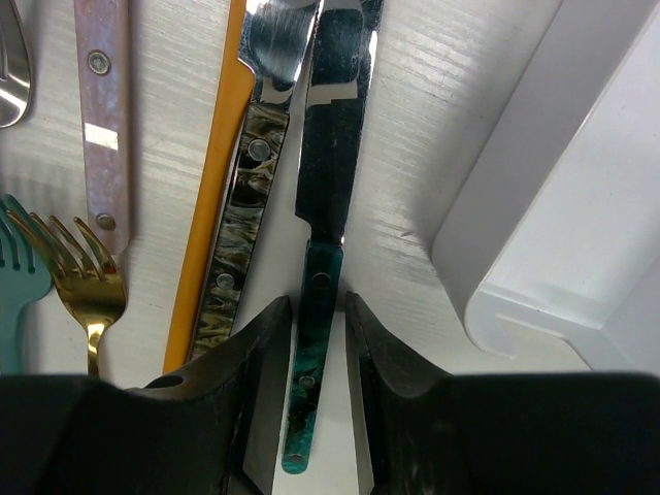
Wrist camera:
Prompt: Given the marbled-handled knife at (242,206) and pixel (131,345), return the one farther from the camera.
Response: pixel (131,345)

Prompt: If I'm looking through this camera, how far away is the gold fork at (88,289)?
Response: 13.9 cm

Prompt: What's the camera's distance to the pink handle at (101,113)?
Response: 11.1 cm

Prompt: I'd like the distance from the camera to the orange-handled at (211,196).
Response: 12.7 cm

